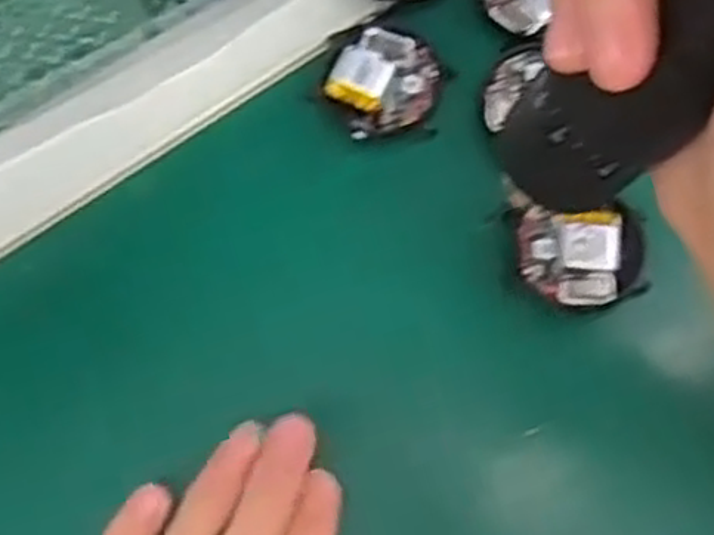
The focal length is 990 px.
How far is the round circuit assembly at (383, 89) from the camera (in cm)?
35.6
